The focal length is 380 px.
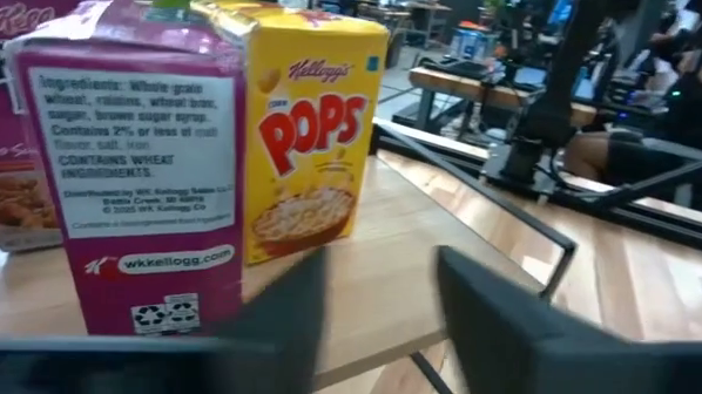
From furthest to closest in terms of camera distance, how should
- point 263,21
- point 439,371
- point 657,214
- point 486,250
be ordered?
point 657,214 > point 439,371 > point 486,250 > point 263,21

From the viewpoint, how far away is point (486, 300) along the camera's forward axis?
2.98 inches

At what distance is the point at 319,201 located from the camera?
21.1 centimetres

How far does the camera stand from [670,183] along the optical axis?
1.909 feet

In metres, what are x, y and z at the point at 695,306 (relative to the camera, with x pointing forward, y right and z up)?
(0.467, 0.429, -0.137)

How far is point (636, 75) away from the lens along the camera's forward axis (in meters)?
1.91

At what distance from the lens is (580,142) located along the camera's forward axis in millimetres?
1813

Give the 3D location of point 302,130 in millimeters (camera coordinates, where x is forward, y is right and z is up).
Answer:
(183, -23, 32)

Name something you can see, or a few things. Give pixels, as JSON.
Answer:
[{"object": "pink box", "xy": [127, 184]}]

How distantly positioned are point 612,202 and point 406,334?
0.62 metres

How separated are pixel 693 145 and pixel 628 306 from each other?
65.80 inches

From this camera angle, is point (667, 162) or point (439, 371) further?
point (667, 162)

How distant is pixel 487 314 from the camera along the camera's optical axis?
2.97 inches

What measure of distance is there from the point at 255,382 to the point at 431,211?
24.7 centimetres

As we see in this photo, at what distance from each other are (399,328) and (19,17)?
208 mm

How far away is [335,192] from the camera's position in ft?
0.71

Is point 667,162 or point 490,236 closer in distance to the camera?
point 490,236

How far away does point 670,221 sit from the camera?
2.090ft
